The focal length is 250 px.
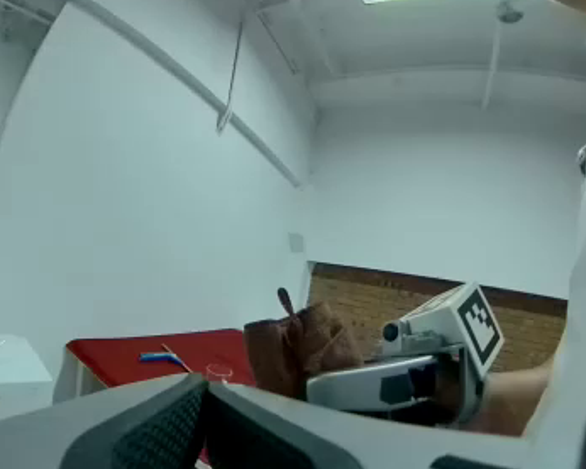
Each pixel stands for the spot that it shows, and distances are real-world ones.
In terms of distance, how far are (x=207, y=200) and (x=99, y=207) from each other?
0.65 m

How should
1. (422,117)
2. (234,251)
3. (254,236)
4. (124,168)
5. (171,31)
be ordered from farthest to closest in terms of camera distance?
(422,117), (254,236), (234,251), (171,31), (124,168)

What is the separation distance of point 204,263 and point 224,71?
1.16 m

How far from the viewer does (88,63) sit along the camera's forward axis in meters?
0.71

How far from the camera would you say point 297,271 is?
2.41 meters

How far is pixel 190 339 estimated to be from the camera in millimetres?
1140

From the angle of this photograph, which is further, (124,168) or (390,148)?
(390,148)

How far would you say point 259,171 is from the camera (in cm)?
191.0

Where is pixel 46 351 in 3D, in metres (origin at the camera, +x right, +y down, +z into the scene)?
(-0.855, 0.419, 0.572)

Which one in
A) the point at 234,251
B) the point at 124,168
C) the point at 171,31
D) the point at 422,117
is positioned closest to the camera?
the point at 124,168

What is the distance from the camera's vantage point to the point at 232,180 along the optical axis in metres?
1.60

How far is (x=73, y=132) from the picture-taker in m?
0.69

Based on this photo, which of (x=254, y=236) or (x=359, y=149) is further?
(x=359, y=149)

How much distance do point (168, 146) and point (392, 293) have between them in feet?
6.78

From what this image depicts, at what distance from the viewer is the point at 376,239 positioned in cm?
231.9

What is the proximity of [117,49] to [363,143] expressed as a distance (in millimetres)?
2223

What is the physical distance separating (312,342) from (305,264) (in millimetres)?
2322

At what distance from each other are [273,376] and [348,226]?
232.1 cm

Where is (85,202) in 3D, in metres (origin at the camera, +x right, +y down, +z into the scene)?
(-0.748, -0.145, 0.743)

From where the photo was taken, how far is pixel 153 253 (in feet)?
3.45

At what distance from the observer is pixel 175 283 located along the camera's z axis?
1180 millimetres

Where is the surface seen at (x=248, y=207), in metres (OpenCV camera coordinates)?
(-0.302, -0.191, 1.774)

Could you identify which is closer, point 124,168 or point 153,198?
point 124,168
